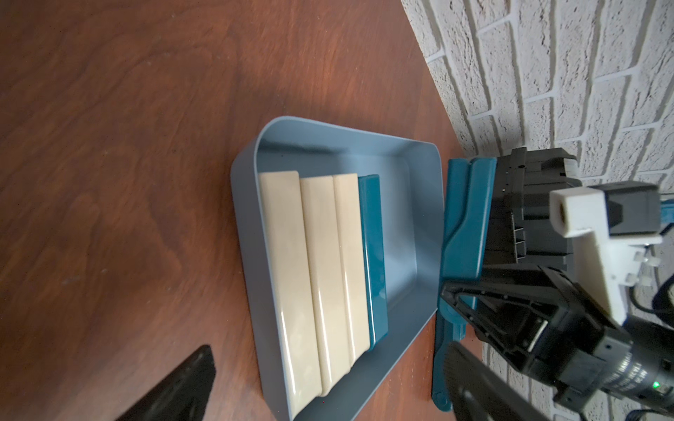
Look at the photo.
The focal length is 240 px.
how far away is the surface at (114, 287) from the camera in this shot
0.104 m
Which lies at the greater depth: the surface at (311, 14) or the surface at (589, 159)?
the surface at (589, 159)
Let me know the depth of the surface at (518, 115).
0.490 m
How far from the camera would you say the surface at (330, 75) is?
0.213 m
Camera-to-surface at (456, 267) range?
0.208 m
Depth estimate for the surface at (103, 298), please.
0.101 m
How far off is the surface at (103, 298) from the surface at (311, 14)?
0.227 m
